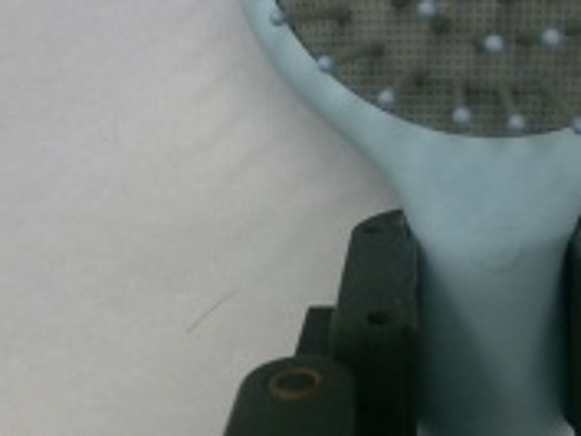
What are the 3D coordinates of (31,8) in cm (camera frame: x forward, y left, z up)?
(12.2, 4.0, 3.3)

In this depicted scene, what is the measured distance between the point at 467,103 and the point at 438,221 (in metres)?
0.015

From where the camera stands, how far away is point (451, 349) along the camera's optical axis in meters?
0.088

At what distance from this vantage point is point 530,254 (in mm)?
85

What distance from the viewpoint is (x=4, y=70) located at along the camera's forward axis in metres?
0.123

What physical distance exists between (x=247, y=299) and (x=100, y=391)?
29 millimetres

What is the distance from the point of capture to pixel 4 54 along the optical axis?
0.123 metres

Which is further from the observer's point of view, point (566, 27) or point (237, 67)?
point (237, 67)

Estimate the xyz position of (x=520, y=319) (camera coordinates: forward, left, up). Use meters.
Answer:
(0.086, -0.029, -0.013)

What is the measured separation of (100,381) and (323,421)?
6.9 cm

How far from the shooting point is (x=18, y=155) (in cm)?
12.4

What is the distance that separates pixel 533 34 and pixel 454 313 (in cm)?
3.6

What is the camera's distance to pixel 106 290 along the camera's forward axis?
0.123 meters

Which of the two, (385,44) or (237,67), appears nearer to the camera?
(385,44)

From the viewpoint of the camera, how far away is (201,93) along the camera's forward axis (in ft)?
0.388

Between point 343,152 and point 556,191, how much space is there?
0.129 ft

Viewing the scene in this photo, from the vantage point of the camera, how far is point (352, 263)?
84 mm

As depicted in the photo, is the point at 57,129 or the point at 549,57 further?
the point at 57,129

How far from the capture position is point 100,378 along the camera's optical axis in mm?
124

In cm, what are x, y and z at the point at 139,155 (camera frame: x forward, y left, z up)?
(12.1, 2.3, 1.0)
